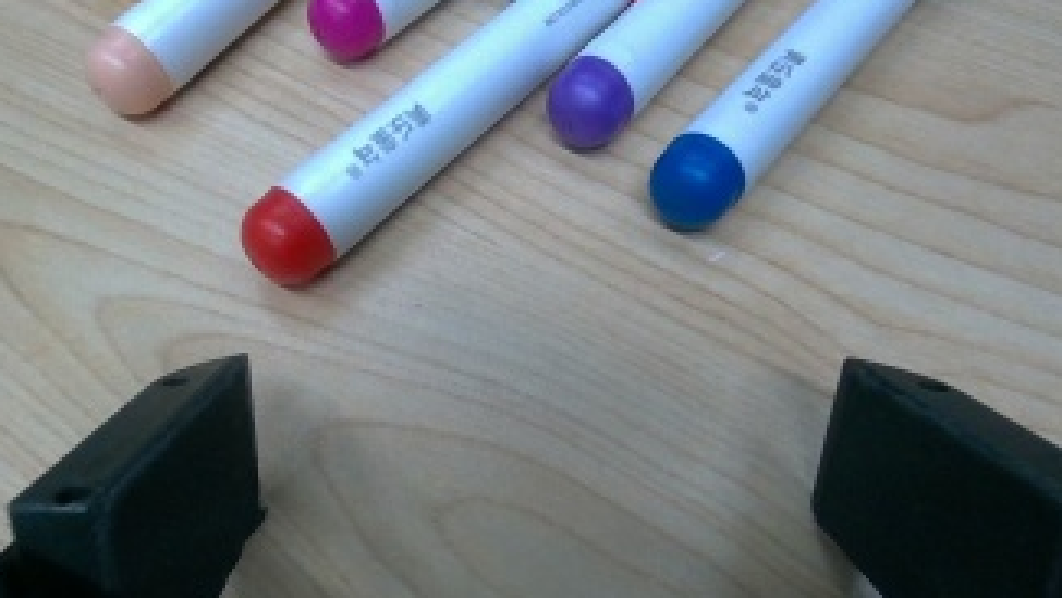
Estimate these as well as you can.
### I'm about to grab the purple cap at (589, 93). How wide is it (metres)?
0.014 metres

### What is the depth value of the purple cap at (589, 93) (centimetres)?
12.2 centimetres

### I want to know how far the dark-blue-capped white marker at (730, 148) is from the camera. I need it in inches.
4.5 inches

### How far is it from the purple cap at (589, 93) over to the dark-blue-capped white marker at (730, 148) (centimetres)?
2.6 centimetres

